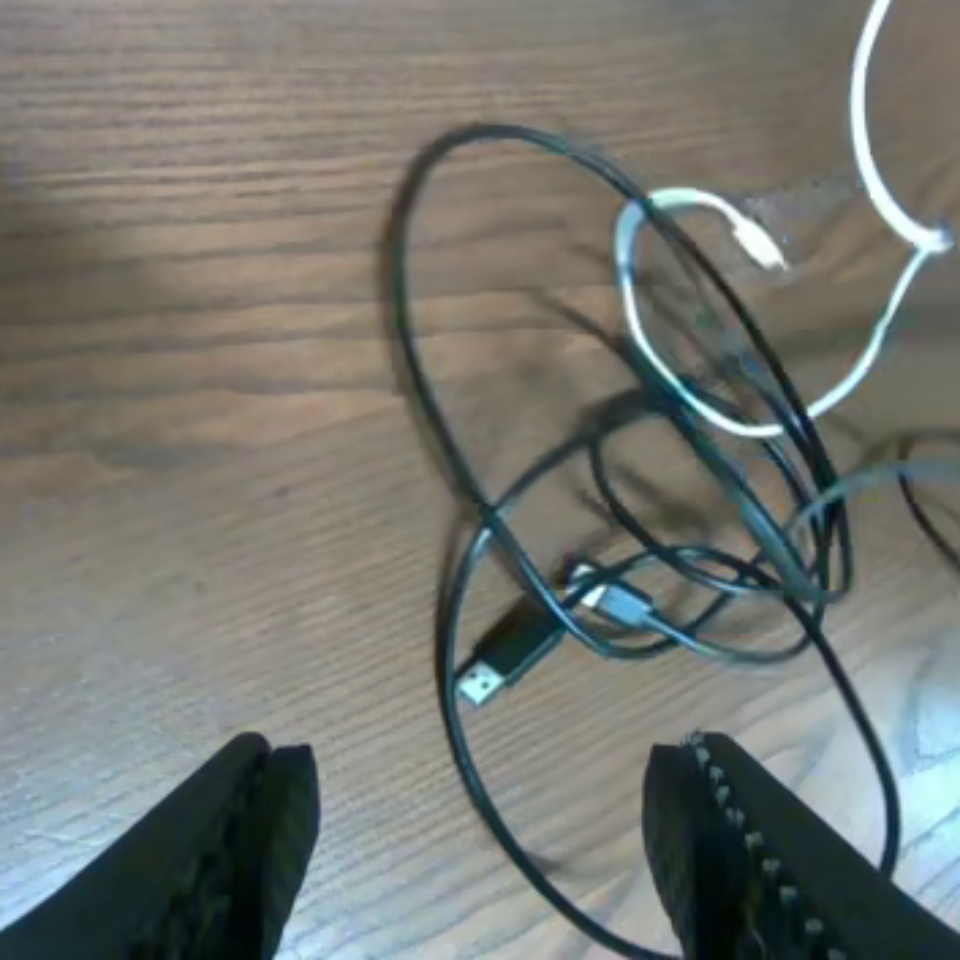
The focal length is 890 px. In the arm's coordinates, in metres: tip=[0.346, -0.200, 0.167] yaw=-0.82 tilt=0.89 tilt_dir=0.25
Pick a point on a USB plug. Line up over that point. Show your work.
USB plug: pixel (485, 681)
Where the gripper would land: (153, 751)
Gap right in the image ≈ 0.103 m
Gap up in the image ≈ 0.023 m
Image right, in the arm's axes = (cos(yaw), sin(yaw)) = (cos(-0.82), sin(-0.82)) = (0.682, -0.731)
Image up, in the arm's axes = (-sin(yaw), cos(yaw)) = (0.731, 0.682)
Move = gap right * image right + gap up * image up = 0.103 * (0.682, -0.731) + 0.023 * (0.731, 0.682) = (0.087, -0.060) m
Goal = tip + move = (0.346, -0.200) + (0.087, -0.060) = (0.433, -0.260) m
Distance to move = sqrt(0.087^2 + (-0.060)^2) = 0.106 m
Lined up to begin with (within 0.02 m)? 0.106 >= 0.02, so no
